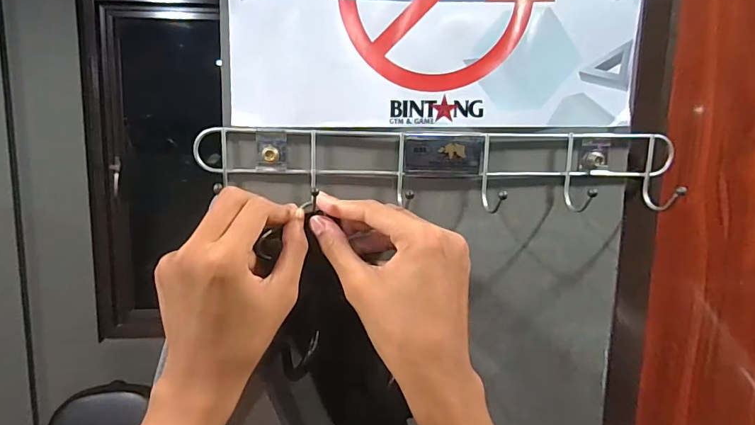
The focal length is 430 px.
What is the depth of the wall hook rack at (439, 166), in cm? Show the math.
Edge pixels: (195, 163), (673, 166)
Actual size ≈ 35.5 cm
Size in the image = √((673 − 195)² + (166 − 163)²) = 478 px
Distance = focal length × actual size ÷ size in the image = 430 × 35.5 ÷ 478 = 31.9 cm
